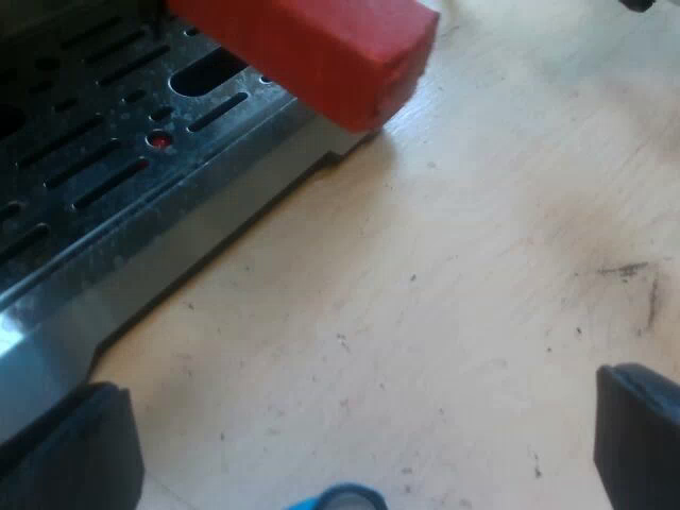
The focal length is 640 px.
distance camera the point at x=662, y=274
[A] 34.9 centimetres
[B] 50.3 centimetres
A
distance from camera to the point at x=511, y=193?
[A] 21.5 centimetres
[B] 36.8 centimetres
B
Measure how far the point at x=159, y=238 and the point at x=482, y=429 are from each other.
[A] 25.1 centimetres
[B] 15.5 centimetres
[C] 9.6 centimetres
B
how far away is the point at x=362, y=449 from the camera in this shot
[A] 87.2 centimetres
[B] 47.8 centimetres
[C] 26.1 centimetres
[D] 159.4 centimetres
C
